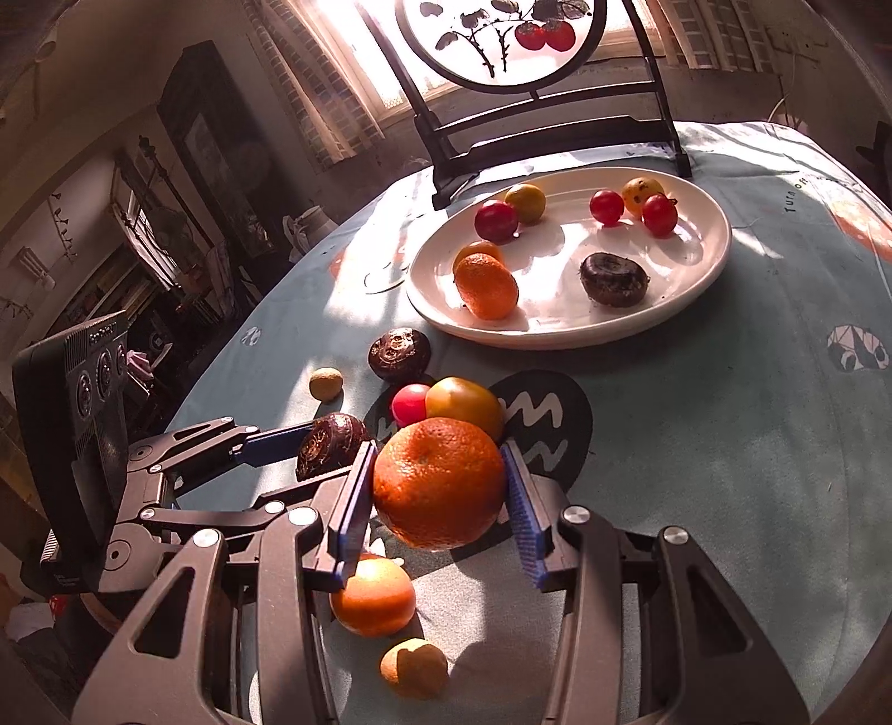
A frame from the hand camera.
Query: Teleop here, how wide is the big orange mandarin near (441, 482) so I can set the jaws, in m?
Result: I'd say 0.042 meters.
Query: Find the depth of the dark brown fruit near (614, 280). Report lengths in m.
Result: Somewhere near 0.174 meters.
